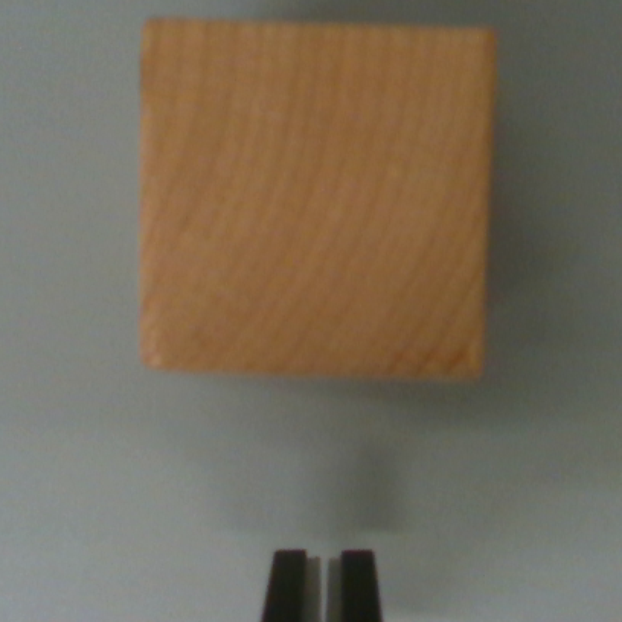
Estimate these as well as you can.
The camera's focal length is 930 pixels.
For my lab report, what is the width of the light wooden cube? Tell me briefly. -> The width of the light wooden cube is 4.3 cm.
